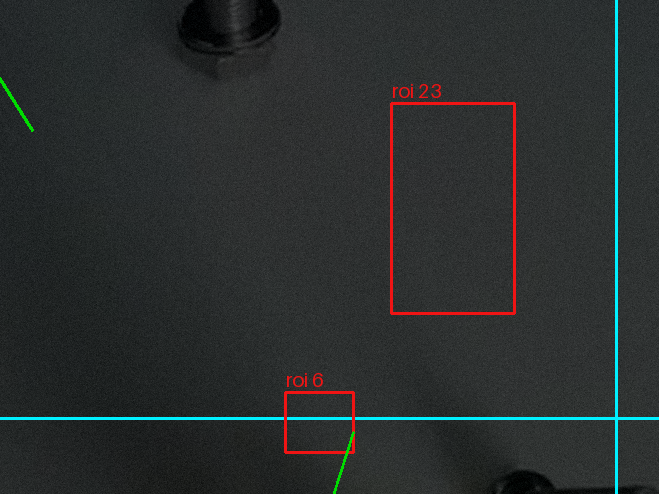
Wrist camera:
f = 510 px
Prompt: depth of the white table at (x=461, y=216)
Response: 15.9 centimetres

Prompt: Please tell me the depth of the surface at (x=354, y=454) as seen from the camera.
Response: 12.4 centimetres

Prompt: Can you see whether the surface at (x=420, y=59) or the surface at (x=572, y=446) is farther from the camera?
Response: The surface at (x=420, y=59)

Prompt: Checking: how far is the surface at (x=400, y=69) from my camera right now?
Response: 18.6 centimetres

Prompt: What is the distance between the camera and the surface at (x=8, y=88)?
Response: 17.5 centimetres

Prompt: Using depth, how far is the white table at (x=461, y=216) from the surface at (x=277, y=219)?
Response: 5.7 centimetres

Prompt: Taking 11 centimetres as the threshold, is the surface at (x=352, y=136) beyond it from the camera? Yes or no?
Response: Yes

